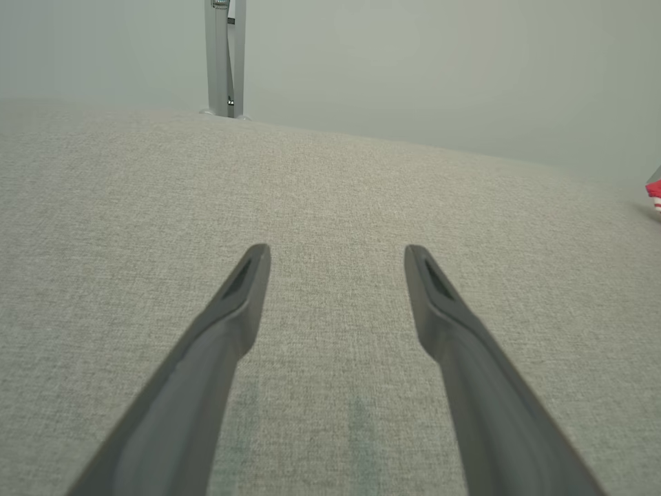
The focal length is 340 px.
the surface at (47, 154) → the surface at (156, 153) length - 8 cm
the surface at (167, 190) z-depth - 22 cm
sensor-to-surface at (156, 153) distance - 25 cm
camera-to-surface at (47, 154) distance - 23 cm
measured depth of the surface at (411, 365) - 16 cm
